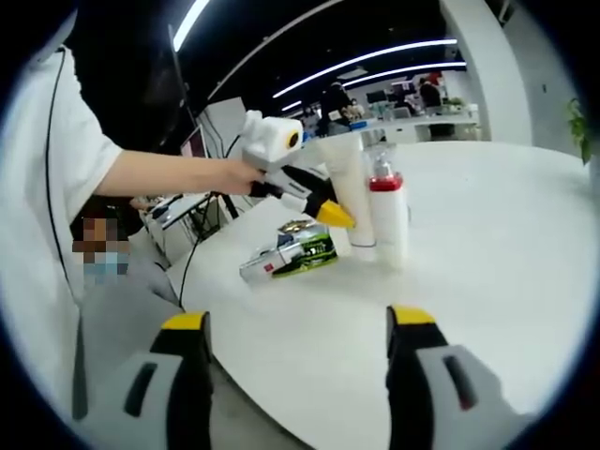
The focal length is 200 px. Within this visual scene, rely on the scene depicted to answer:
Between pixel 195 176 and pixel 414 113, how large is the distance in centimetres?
439.4

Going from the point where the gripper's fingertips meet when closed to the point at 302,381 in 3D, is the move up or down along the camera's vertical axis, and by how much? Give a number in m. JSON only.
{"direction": "down", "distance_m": 0.106}

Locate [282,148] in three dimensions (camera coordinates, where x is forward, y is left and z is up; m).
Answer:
(0.241, 0.020, 0.097)

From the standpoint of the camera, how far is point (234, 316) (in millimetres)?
270

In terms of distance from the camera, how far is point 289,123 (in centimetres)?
23.4

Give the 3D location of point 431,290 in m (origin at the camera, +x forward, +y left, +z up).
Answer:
(0.190, -0.163, -0.081)

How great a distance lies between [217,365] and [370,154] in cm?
32.3

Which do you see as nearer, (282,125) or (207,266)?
(282,125)

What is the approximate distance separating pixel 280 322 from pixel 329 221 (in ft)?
0.49

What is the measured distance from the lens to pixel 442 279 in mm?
193

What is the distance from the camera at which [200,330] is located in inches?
3.08

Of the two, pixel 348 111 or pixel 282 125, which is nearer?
pixel 282 125

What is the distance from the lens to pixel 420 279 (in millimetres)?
212

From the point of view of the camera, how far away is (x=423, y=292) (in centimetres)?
19.3

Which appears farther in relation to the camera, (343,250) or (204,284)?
(204,284)

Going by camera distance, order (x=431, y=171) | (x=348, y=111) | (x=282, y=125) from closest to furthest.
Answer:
1. (x=282, y=125)
2. (x=431, y=171)
3. (x=348, y=111)

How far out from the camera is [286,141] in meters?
0.24

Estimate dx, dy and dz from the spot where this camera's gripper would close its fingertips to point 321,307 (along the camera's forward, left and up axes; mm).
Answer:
(112, -18, -55)

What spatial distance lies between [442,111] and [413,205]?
11.431 ft

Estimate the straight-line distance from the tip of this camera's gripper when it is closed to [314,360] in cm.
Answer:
10.2

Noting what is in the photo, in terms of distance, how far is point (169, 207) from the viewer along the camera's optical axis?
2.547ft

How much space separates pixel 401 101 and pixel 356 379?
4675mm

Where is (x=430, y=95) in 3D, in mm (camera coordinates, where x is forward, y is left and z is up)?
(2468, -2498, 2429)

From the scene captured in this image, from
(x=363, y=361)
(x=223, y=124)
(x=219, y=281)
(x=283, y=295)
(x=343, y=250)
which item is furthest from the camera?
(x=223, y=124)

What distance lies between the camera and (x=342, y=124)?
85.82 inches

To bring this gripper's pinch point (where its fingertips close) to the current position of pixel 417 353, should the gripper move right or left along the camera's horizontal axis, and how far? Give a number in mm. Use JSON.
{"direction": "right", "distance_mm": 31}

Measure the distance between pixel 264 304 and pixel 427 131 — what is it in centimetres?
298.0
